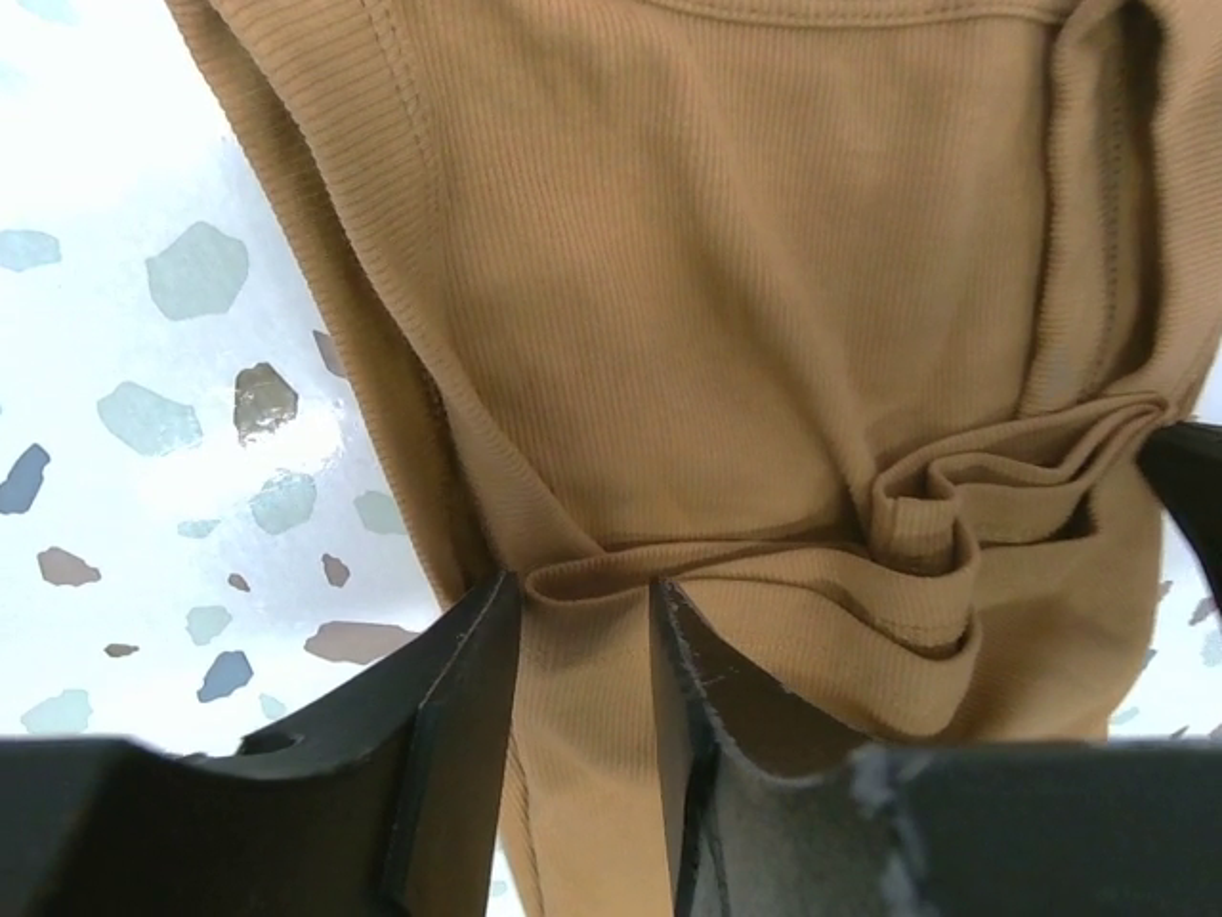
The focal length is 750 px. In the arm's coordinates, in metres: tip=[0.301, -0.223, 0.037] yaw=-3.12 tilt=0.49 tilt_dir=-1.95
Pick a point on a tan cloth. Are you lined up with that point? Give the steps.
Tan cloth: pixel (804, 310)
Where the gripper would land: (572, 558)
Offset right in the picture ≈ 0.048 m
Offset up in the picture ≈ 0.051 m
Picture right, in the arm's axes = (cos(yaw), sin(yaw)) = (cos(-3.12), sin(-3.12)) = (-1.000, -0.022)
Picture up, in the arm's axes = (-sin(yaw), cos(yaw)) = (0.022, -1.000)
Move = offset right × picture right + offset up × picture up = 0.048 × (-1.000, -0.022) + 0.051 × (0.022, -1.000) = (-0.047, -0.052) m
Goal = tip + move = (0.301, -0.223) + (-0.047, -0.052) = (0.254, -0.275) m
Length of the move = √((-0.047)² + (-0.052)²) = 0.070 m
Lined up (within 0.02 m)? 0.070 ≥ 0.02, so no
